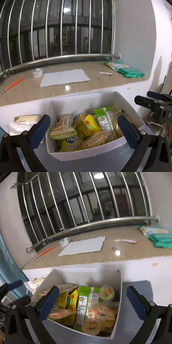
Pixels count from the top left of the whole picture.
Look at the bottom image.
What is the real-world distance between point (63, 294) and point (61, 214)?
2.408 ft

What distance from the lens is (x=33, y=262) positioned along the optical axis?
55.4 centimetres

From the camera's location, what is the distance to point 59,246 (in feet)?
2.187

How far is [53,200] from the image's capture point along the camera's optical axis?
0.625 metres

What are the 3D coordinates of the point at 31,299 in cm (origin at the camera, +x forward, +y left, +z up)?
(22.3, 20.4, -14.6)

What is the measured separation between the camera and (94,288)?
0.787ft

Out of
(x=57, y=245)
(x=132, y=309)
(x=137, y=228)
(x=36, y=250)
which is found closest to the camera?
(x=132, y=309)

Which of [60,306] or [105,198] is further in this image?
[105,198]

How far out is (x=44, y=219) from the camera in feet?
2.480

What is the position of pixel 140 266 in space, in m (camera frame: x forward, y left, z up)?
(0.258, -0.208, -0.029)

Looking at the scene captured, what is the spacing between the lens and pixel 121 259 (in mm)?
277

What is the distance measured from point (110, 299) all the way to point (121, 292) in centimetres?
4.2

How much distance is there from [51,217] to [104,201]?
0.540 meters

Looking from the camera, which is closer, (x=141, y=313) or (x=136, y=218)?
(x=141, y=313)

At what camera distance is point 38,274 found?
17.99 inches

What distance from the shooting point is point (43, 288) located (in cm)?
28.2

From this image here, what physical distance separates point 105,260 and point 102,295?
137mm
